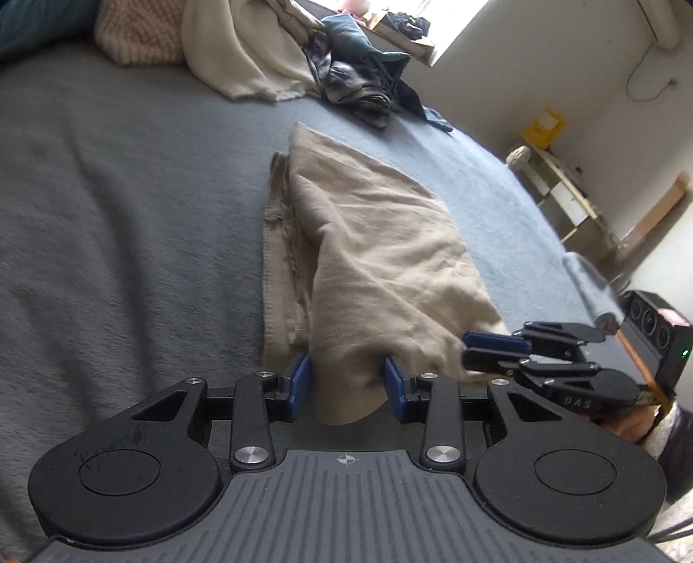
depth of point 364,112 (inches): 20.5
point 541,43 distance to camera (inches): 50.5
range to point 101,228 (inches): 6.8
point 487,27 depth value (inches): 49.7
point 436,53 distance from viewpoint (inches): 57.4
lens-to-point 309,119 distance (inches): 16.4
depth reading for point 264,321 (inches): 7.9
